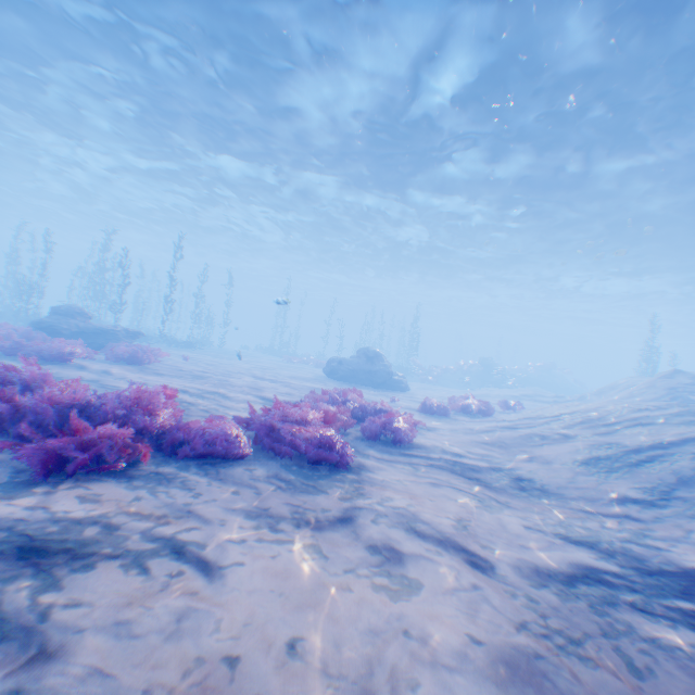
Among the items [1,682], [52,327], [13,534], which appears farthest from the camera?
[52,327]

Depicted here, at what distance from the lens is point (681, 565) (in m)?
3.69

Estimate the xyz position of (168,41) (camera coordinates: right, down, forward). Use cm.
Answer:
(-708, -1212, 1377)

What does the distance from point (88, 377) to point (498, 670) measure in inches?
409

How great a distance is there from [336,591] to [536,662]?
1.36 m

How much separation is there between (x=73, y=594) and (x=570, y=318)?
64.9m

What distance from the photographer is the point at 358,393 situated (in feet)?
37.0

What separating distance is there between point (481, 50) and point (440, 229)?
16.4 metres

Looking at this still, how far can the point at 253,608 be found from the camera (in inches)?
89.7

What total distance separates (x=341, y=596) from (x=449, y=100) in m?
17.4

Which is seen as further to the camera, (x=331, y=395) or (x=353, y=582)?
(x=331, y=395)

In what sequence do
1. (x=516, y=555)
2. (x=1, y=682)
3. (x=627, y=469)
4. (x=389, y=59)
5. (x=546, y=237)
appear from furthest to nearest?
(x=546, y=237) > (x=389, y=59) > (x=627, y=469) > (x=516, y=555) > (x=1, y=682)

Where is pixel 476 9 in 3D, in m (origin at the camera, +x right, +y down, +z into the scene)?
(3.93, -10.32, 10.60)

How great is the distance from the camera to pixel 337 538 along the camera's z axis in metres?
3.30

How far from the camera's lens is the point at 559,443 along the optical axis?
25.2ft

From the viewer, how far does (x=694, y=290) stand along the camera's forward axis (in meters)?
32.5

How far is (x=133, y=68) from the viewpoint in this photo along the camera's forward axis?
615 inches

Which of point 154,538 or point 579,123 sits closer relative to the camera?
point 154,538

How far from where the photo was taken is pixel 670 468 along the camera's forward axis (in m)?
5.68

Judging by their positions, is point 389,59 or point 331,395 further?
point 389,59

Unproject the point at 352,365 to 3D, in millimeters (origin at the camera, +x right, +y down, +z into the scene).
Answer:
(287, 1053, 20422)

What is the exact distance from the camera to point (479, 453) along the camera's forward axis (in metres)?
7.56

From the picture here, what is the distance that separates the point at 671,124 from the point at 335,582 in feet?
65.7
